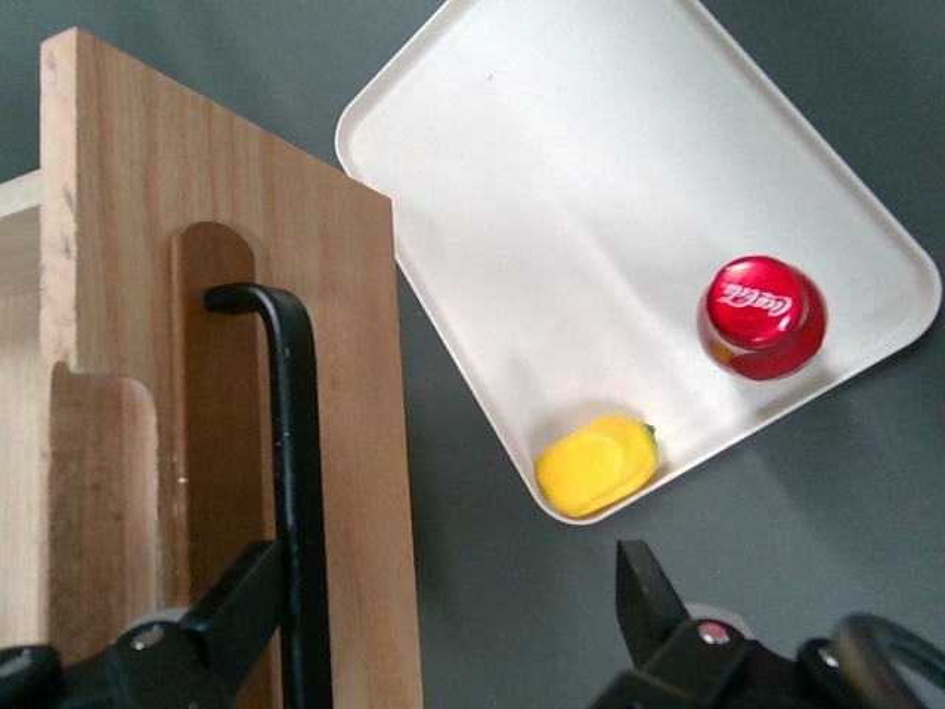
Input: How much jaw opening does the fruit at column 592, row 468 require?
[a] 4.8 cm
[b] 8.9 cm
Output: [a]
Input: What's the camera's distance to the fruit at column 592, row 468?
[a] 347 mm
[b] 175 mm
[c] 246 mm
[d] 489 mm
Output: [a]
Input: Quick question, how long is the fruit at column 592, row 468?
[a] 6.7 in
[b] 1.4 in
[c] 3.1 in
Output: [c]
